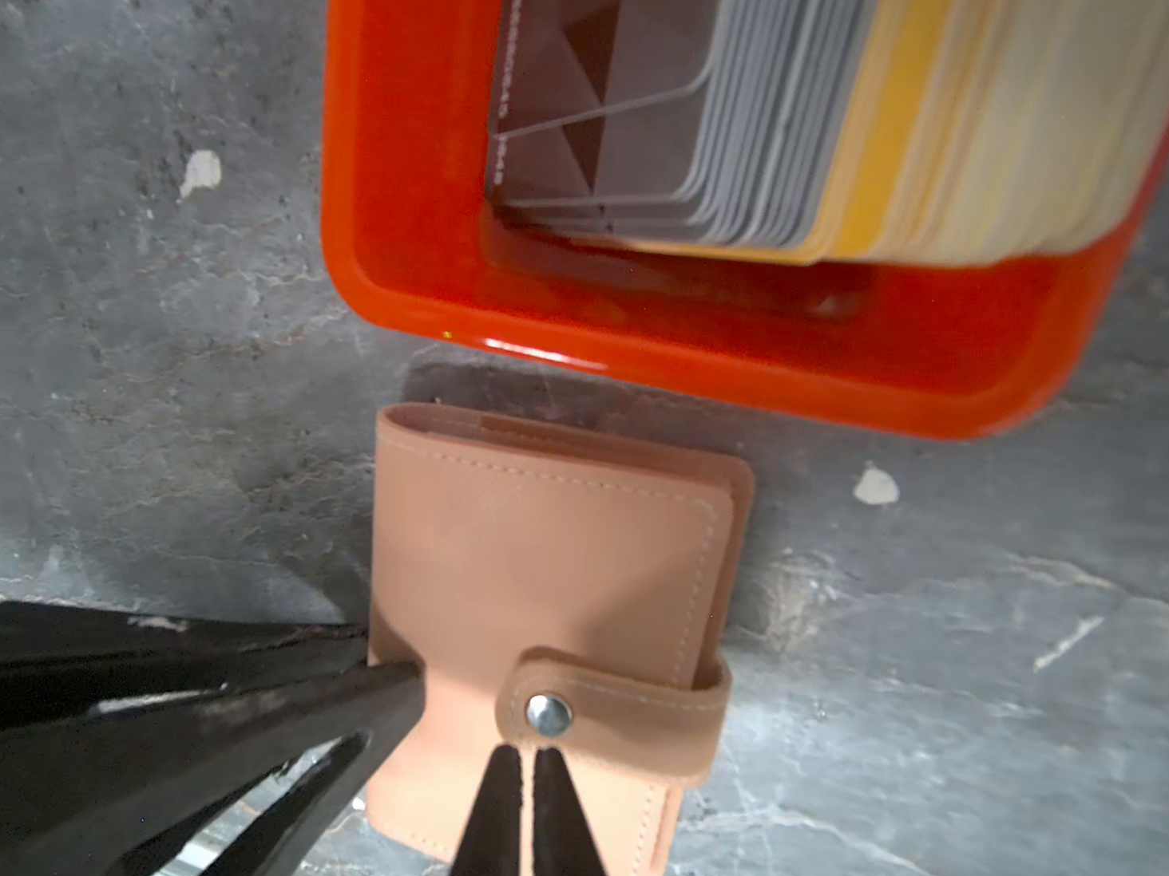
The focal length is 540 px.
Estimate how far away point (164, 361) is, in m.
0.139
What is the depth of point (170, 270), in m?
0.132
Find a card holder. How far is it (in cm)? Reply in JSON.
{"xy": [558, 542], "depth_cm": 10.2}
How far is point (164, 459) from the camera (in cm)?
14.7
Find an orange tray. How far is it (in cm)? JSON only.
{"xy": [989, 320], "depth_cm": 6.6}
